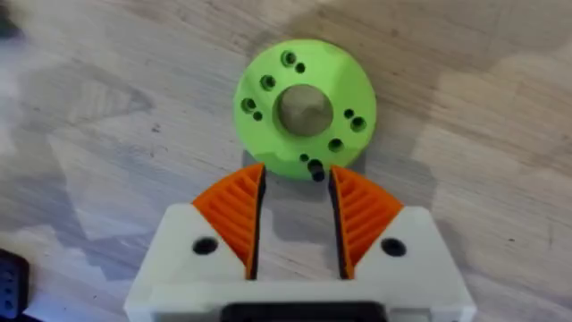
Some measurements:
camera-to-spot at pixel x=209, y=268 distance: 0.125 metres
greater camera distance (the spot at pixel x=73, y=117, the spot at pixel x=230, y=15): The spot at pixel x=73, y=117
closer one (the spot at pixel x=549, y=61, the spot at pixel x=146, y=65): The spot at pixel x=549, y=61
real distance the spot at pixel x=418, y=190 to the spot at pixel x=146, y=65: 0.207 metres
the spot at pixel x=537, y=152 distance from lens: 0.207 metres
the spot at pixel x=418, y=190 z-depth: 0.226 metres
the spot at pixel x=230, y=15 to the spot at pixel x=73, y=117 dist: 0.144 metres
3D dist the spot at pixel x=537, y=152 to the spot at pixel x=549, y=61: 0.056 metres
